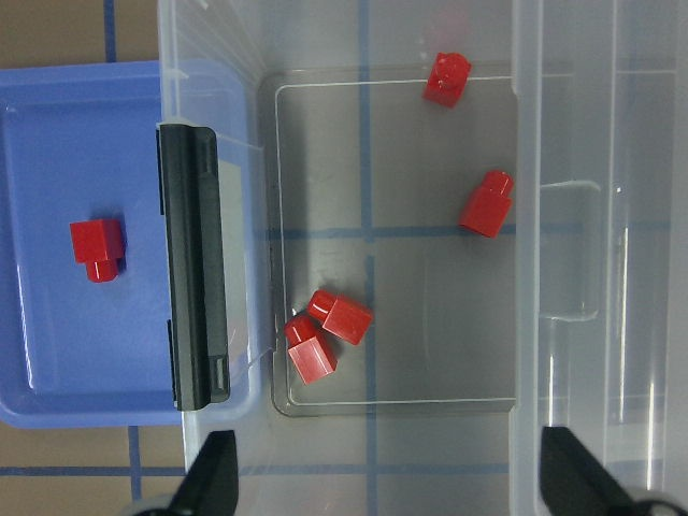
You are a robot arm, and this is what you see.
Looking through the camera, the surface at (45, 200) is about 47.3 centimetres away.
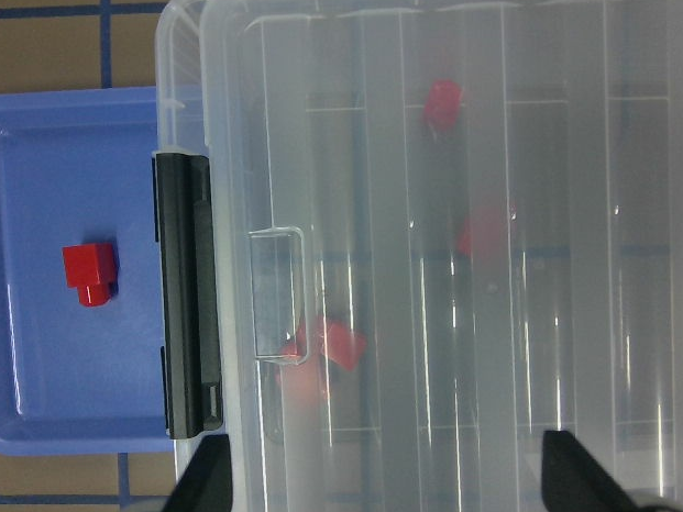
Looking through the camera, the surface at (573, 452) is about 12.8 centimetres away.
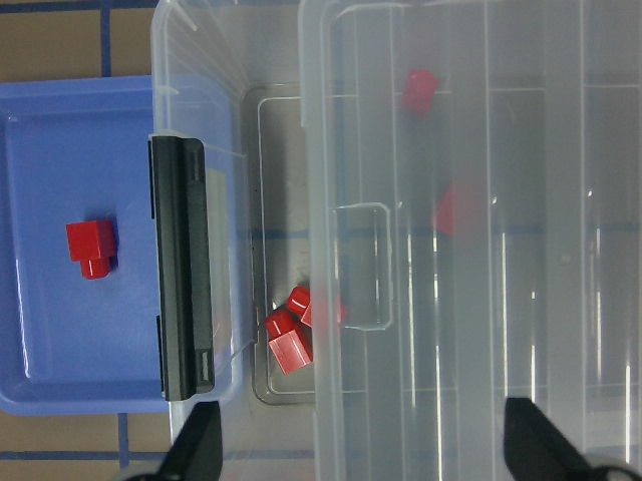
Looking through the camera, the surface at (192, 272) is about 30.7 centimetres away.
